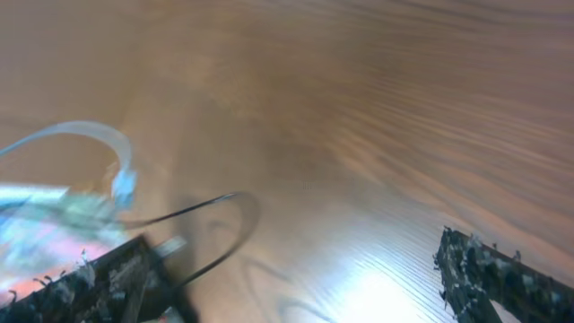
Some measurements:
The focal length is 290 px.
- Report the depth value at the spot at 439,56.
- 32.5cm
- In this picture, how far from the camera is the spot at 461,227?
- 28.7cm
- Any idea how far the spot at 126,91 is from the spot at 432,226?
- 93.0cm
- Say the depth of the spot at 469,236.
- 28.2cm
